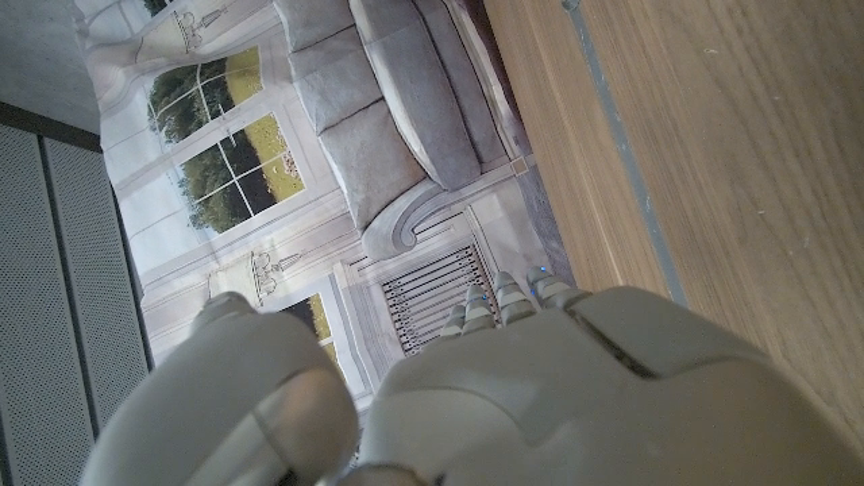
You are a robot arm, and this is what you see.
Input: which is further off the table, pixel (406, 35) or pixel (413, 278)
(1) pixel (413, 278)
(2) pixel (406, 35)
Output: 1
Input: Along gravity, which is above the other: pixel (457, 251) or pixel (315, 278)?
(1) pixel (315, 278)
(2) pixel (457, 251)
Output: 1
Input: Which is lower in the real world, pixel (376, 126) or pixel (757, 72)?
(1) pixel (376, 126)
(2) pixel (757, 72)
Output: 2
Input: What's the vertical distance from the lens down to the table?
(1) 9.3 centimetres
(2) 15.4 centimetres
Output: 2
